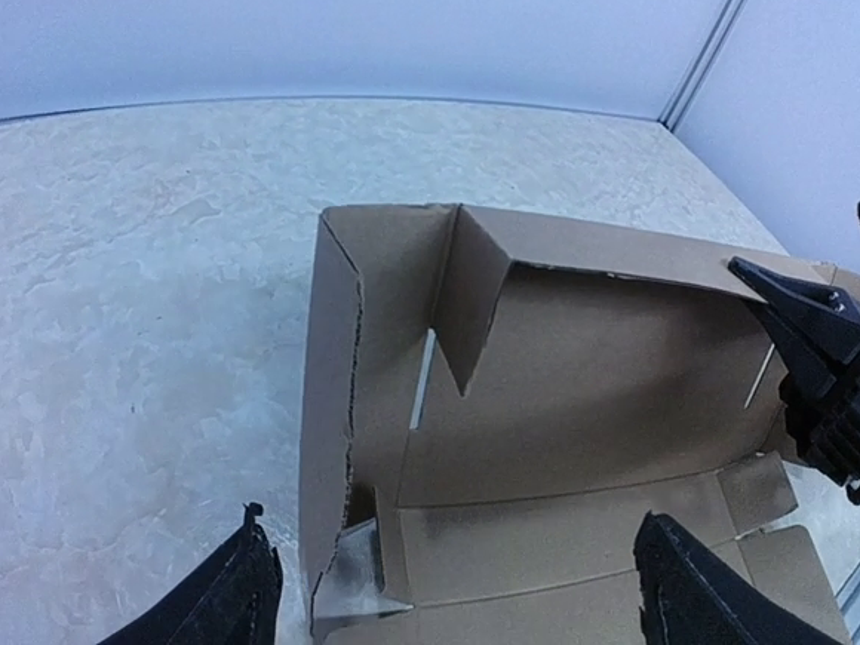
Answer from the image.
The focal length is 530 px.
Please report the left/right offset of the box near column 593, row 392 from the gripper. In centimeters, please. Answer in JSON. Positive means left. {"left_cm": -7.9}
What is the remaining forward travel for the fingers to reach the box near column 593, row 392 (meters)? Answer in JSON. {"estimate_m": 0.162}
